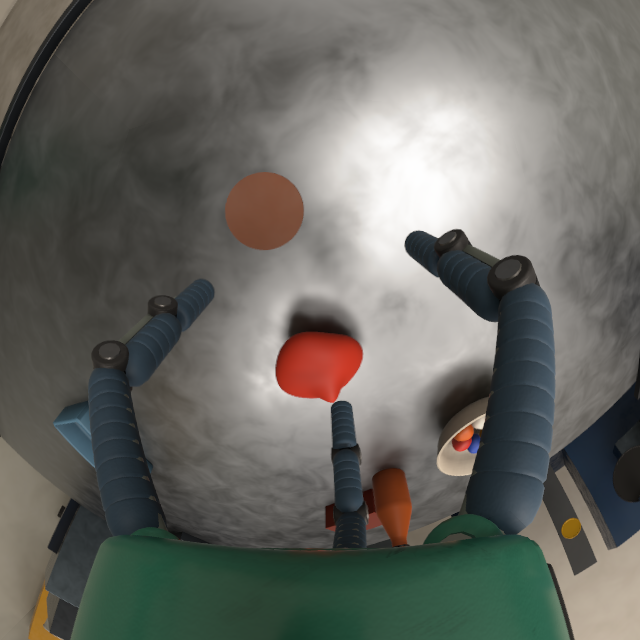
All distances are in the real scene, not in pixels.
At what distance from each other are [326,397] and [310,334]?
0.191ft

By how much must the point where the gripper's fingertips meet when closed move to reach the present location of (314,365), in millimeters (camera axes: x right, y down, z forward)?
(-5, 37, 67)

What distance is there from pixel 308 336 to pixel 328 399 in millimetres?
60

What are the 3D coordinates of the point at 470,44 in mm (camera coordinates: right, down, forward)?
(137, -251, 141)

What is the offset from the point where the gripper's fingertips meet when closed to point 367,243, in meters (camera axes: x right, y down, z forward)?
(0.042, -0.068, 0.072)

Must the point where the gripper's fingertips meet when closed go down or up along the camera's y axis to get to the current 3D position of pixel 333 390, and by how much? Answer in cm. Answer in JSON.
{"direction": "down", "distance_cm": 6.1}

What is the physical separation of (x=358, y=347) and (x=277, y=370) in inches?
3.03

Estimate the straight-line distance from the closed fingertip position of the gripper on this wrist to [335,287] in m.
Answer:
0.098

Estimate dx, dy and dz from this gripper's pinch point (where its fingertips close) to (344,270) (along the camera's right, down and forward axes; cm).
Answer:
(2.2, -4.6, 8.4)

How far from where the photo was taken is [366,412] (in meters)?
0.335

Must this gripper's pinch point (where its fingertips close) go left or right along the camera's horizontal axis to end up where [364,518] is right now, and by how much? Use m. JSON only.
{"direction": "right", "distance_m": 0.024}

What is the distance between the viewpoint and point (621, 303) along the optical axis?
0.259 metres

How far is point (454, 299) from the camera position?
26.3 centimetres

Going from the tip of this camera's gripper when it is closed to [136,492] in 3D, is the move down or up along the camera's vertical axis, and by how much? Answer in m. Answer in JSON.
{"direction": "down", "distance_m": 0.039}

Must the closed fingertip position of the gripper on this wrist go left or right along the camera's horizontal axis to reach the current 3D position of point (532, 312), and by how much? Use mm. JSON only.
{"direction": "right", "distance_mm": 51}

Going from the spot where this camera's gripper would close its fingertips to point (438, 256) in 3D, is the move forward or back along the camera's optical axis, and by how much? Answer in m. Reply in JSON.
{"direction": "back", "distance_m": 0.058}

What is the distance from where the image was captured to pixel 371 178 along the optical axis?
0.212 m

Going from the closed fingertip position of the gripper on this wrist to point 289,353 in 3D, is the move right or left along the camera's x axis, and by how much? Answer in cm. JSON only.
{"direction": "left", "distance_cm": 2.6}

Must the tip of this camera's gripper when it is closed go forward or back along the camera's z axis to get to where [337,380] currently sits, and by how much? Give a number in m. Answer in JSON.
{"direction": "forward", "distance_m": 0.078}

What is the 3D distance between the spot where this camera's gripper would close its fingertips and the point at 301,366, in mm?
80
